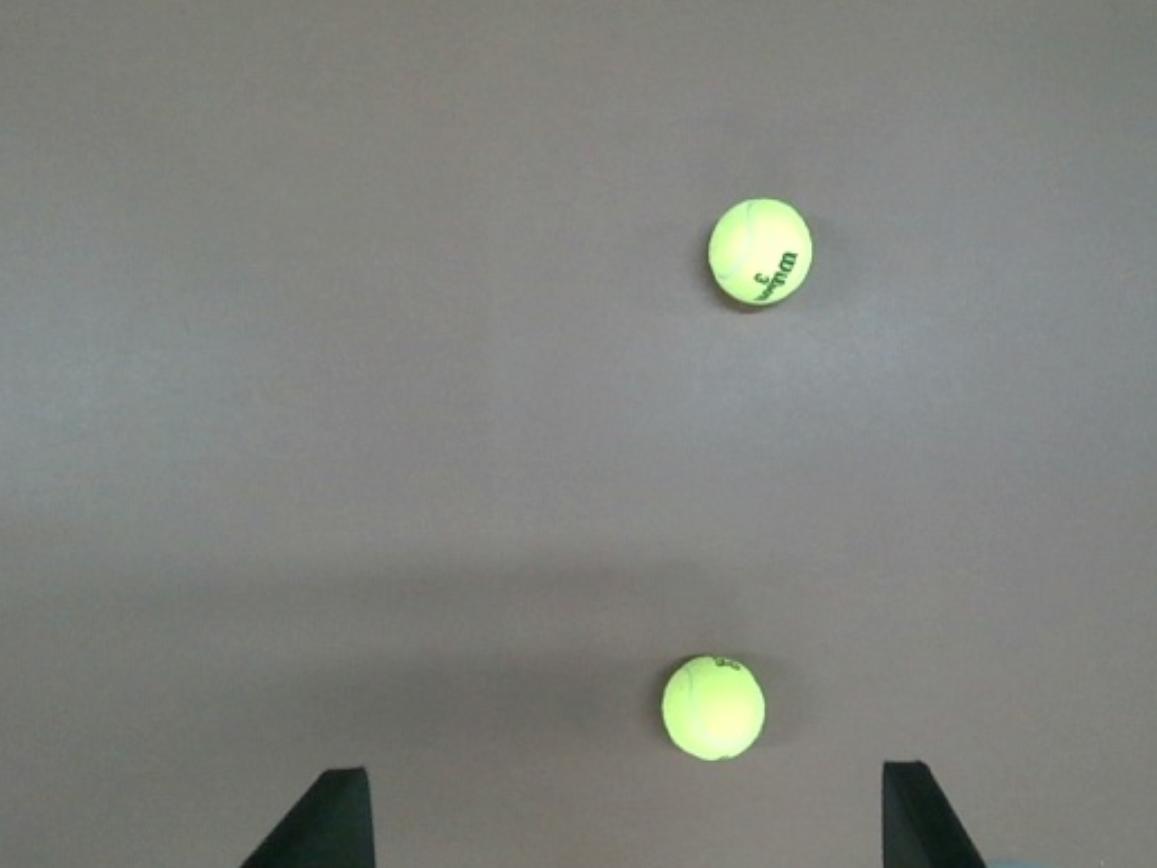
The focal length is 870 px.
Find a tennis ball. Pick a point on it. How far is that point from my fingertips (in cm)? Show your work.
Where the fingertips would meet: pixel (627, 779), depth ~ 16.4 cm
Tennis ball: pixel (711, 705), depth ~ 55.4 cm
Forward = object depth - fingertip depth = 55.4 - 16.4 = 39.0 cm
Right of the fingertips ~ 2.8 cm
Down from the fingertips ~ 9.5 cm
Straight-line distance = sqrt(forward**2 + right**2 + down**2) = sqrt(39.0**2 + 2.8**2 + 9.5**2) = 40.2 cm
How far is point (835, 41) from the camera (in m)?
0.59
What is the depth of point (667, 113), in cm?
59.6
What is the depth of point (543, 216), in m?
0.60
